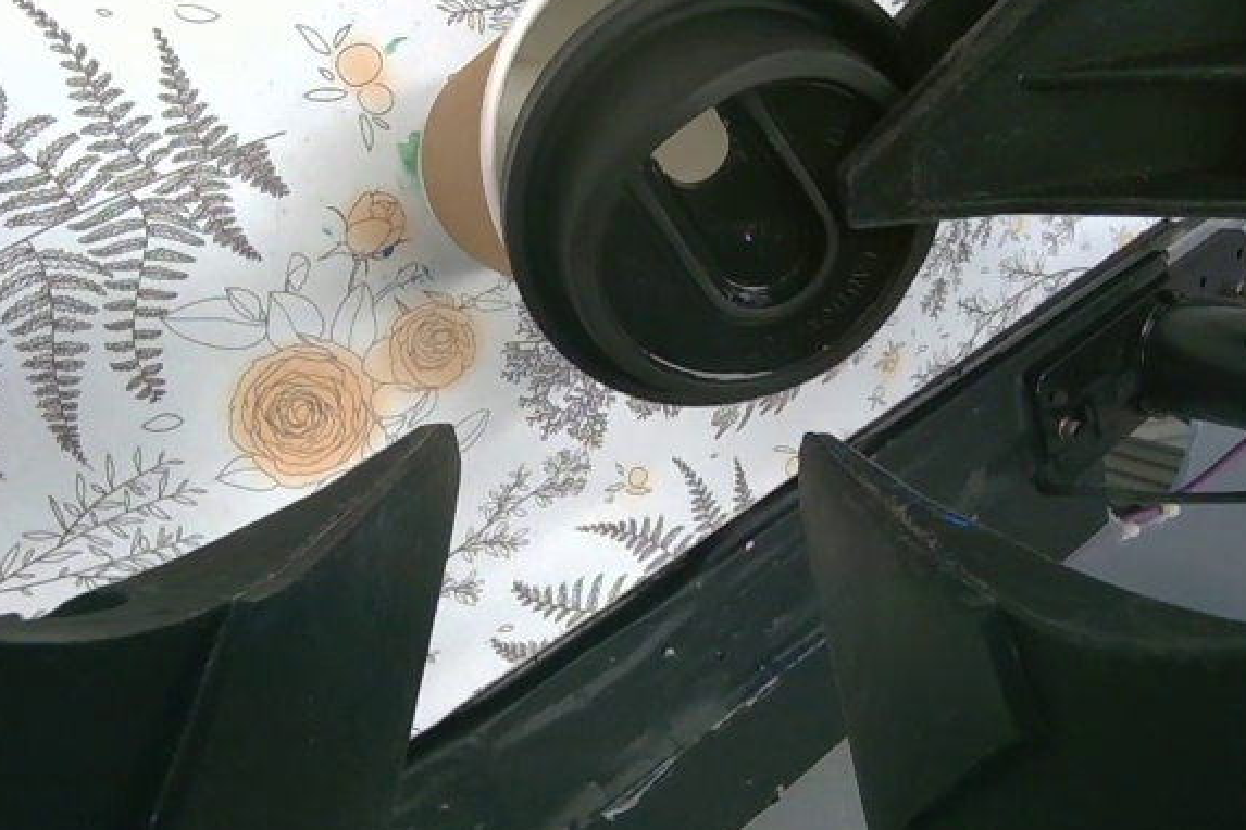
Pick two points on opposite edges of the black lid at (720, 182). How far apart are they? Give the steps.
True span ≈ 6.2 cm
Edge pixels: (502, 219), (841, 162)
Span in pixels = sqrt((841 - 502)^2 + (219 - 162)^2) = 344 px
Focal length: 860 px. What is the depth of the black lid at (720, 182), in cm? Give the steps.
Depth = focal length * true span / span in pixels = 860 * 6.2 / 344 = 15.5 cm
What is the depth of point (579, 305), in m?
0.15
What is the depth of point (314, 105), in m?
0.23
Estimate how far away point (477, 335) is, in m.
0.27
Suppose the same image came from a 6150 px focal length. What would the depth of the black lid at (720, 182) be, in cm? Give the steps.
Depth = focal length * true span / span in pixels = 6150 * 6.2 / 344 = 110.8 cm
